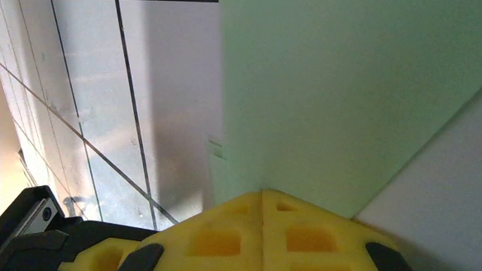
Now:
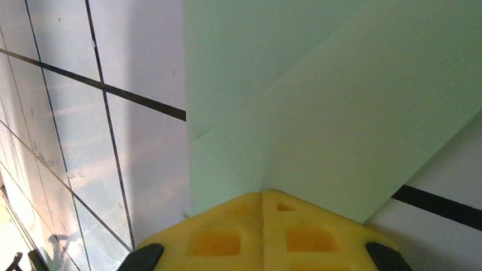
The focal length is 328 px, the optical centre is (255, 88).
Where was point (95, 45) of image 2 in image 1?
out of view
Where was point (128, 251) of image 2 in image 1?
[142, 199]
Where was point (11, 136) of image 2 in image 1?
[25, 92]
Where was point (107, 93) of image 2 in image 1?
[121, 1]
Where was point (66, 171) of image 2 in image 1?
[77, 117]
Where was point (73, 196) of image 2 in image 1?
[84, 145]
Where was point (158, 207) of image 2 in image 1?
[178, 137]
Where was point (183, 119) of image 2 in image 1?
[217, 1]
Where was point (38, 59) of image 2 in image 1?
out of view
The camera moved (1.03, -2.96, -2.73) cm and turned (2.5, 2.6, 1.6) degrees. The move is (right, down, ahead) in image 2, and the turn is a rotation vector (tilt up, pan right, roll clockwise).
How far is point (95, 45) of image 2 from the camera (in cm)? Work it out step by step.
Same point in image 1: out of view, so can't triangulate
Estimated depth ≈ 15.0 cm
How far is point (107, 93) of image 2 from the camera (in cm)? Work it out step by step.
Same point in image 1: (121, 1)
Lens distortion: small
With the camera's turn undone = (121, 1) rotated by (-2.5, -2.6, -1.6) degrees = (103, 19)
Shift in y = 19 - 93 = -74 px
Pixels from centre = 19 - 88 = -69 px
Depth = (focal length · move down - pixels from centre · move ahead) / shift = (328 · (-2.96) - (-69) · (-2.73)) / (-74) = (-970.88 - 188.37) / (-74) = -1159.25 / (-74) = 15.7 cm
